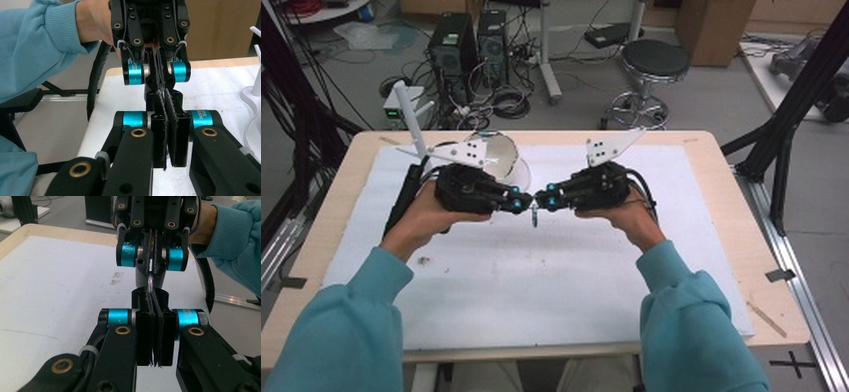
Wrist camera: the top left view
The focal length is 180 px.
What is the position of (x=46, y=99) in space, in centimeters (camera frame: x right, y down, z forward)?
(-86.4, 1.3, 191.1)

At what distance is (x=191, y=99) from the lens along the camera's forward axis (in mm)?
419

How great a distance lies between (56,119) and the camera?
5.361ft

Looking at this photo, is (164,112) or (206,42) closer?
(164,112)

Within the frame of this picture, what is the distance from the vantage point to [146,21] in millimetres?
189

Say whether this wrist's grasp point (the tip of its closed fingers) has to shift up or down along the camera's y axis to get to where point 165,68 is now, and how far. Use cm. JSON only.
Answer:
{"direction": "up", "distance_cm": 3.2}

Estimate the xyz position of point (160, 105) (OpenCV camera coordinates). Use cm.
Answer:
(1.7, 0.4, 9.7)

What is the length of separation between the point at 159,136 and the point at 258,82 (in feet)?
1.262

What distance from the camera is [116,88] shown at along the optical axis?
0.506 meters

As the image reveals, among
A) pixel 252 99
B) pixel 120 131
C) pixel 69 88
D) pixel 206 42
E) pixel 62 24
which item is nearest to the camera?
pixel 120 131

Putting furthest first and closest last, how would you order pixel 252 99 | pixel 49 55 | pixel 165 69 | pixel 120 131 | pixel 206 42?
pixel 206 42 > pixel 252 99 > pixel 49 55 > pixel 165 69 > pixel 120 131

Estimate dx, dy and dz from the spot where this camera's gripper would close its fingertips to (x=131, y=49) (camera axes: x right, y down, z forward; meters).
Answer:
(-0.016, -0.049, 0.044)

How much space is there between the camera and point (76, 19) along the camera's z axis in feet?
0.837

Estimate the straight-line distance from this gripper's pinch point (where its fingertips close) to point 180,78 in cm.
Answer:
5.2

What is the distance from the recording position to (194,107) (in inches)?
15.56

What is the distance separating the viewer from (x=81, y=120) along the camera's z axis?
156.7 cm

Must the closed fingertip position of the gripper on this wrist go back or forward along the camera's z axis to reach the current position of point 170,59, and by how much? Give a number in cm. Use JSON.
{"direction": "forward", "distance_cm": 4.5}

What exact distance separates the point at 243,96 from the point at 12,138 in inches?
25.12

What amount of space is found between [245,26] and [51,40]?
1.926 metres

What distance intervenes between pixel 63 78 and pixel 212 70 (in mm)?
1942

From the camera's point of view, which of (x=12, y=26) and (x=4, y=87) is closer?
(x=12, y=26)

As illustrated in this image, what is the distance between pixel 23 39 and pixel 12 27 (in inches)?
1.07

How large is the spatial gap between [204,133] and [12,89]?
319 millimetres

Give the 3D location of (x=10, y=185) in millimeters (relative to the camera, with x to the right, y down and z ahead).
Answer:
(-241, 178, 377)

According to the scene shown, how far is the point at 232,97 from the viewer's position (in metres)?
0.402

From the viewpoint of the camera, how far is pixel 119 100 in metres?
0.457

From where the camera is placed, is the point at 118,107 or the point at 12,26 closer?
the point at 12,26
